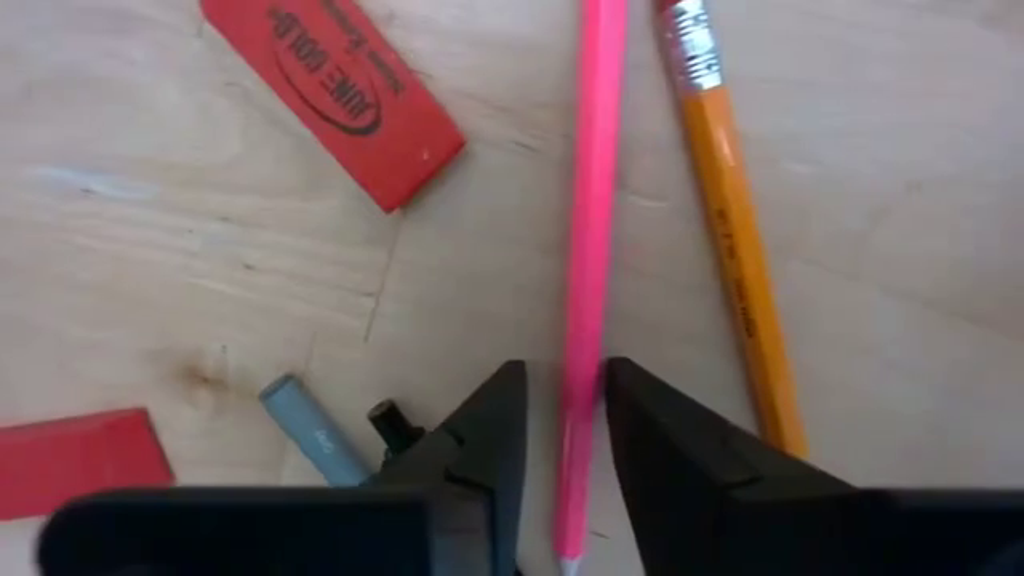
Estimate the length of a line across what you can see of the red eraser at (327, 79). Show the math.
Physical size ≈ 1.9 cm
Edges: (293, 111), (379, 32)
Size in pixels = √((379 - 293)² + (111 - 32)²) = 117 px
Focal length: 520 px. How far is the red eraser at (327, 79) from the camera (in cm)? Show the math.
Depth = focal length · physical size / size in pixels = 520 · 1.9 / 117 = 8.4 cm
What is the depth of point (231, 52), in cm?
8.7
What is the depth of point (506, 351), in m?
0.102
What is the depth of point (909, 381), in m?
0.102
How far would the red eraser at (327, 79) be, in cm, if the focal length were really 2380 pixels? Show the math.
Depth = focal length · physical size / size in pixels = 2380 · 1.9 / 117 = 38.6 cm
